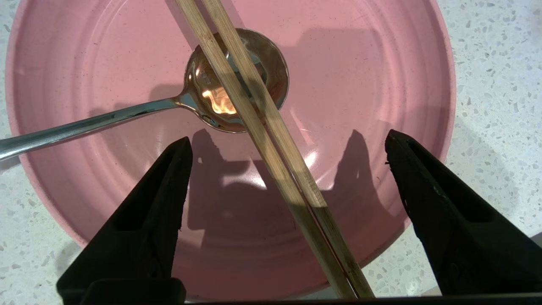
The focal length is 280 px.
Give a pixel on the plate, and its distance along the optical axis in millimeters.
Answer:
[372, 76], 146 millimeters

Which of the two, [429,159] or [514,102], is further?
[514,102]

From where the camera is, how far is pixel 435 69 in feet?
0.445

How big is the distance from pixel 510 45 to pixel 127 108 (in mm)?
220

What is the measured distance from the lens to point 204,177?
0.469 feet

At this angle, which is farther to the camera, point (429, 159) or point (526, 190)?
point (526, 190)

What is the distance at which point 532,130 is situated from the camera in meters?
0.160

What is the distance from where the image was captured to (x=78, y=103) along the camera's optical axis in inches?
5.13

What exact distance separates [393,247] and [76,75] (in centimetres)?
18.3

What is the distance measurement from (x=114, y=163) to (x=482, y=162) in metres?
0.199

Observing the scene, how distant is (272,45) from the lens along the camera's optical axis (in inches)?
5.19

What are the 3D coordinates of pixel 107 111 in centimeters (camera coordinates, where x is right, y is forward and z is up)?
(-7.9, 13.4, 2.3)

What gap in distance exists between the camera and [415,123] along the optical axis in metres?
0.137

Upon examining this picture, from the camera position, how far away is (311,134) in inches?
5.75

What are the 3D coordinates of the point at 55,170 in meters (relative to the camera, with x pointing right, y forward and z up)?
(-0.093, 0.120, -0.005)

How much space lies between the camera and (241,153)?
0.144 m

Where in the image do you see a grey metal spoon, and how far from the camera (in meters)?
[203, 95], 0.131 meters

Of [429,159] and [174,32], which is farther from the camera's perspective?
[174,32]
